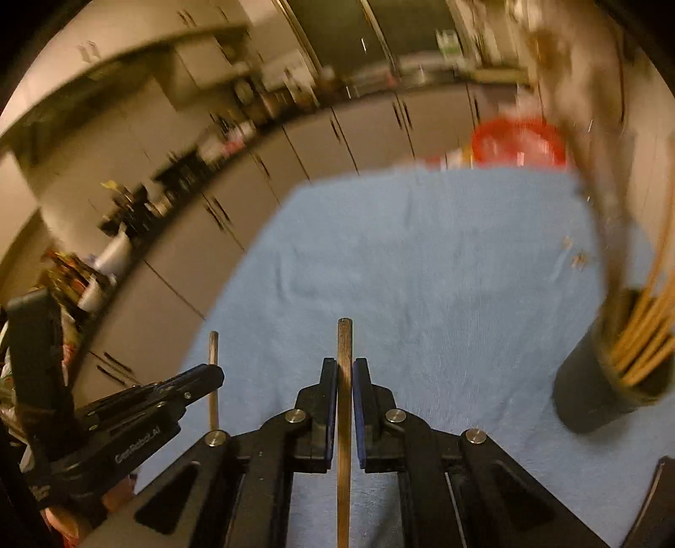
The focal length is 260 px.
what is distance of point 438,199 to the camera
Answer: Maybe 36.1 cm.
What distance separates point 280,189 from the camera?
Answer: 138.3 cm or so.
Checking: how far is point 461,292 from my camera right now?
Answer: Looks like 25.0 cm.
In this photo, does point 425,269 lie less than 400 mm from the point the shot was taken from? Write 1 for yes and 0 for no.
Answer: 1
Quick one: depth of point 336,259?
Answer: About 34.8 cm.
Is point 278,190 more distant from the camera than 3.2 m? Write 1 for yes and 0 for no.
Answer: 0
